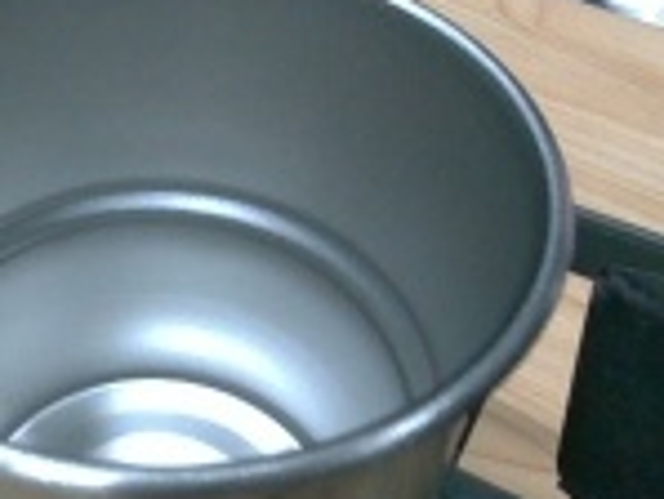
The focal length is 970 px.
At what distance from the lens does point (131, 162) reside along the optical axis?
0.14m

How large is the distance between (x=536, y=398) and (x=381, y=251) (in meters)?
0.14

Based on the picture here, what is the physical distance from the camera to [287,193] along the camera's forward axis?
0.450 feet

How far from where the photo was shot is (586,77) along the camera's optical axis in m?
0.34

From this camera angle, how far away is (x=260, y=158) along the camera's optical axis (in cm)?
13.8

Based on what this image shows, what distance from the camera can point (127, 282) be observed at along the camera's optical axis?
0.14 metres

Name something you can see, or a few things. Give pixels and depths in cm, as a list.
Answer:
- steel cup (171, 323): 14.1 cm

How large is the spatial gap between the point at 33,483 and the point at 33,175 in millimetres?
72

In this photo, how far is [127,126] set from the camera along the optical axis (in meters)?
0.13

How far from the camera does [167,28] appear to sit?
5.06 inches

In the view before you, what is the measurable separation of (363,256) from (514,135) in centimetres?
3.2

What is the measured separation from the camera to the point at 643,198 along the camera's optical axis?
0.30 meters

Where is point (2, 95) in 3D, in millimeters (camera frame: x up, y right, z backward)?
(19, -40, -114)

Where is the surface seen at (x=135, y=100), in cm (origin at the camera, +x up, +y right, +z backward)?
(2.1, -2.7, -13.3)
